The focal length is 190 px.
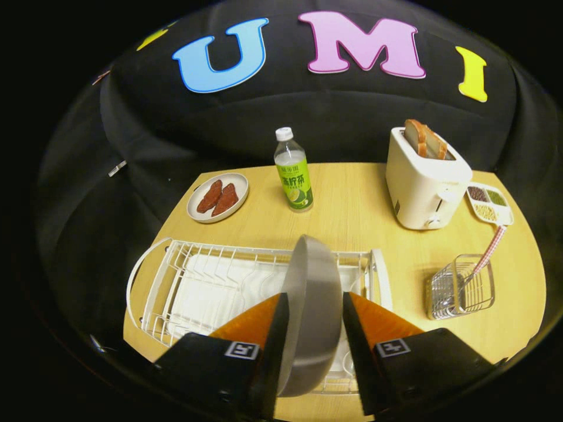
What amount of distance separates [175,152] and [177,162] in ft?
0.17

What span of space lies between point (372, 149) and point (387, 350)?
2.080 feet

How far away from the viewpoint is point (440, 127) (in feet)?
1.37

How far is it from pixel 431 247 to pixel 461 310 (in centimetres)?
19.6

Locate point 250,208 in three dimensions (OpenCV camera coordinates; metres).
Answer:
(-0.080, -0.008, 0.493)

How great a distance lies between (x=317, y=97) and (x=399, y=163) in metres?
0.33

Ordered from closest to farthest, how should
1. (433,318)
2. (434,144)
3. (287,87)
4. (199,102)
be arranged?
(433,318)
(434,144)
(287,87)
(199,102)

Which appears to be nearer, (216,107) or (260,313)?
(260,313)

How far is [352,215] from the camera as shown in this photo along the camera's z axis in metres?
0.40

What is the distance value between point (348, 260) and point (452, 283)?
19.1 cm

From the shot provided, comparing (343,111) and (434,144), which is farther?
(343,111)

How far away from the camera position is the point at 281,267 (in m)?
0.34

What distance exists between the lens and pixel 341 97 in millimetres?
437

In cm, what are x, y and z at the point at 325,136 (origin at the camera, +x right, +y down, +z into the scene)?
(12.9, -26.8, 54.9)

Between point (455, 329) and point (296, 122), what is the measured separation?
70.0 cm

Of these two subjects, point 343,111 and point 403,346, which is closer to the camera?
point 403,346

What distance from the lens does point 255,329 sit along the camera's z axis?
0.09 m

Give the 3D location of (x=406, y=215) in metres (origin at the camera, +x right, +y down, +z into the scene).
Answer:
(0.237, 0.008, 0.311)

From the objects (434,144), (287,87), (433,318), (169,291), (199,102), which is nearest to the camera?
(433,318)

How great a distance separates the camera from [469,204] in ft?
1.03

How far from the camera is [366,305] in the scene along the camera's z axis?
10.4 centimetres

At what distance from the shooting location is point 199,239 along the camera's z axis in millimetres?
460

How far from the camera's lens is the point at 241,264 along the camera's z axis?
0.37 m
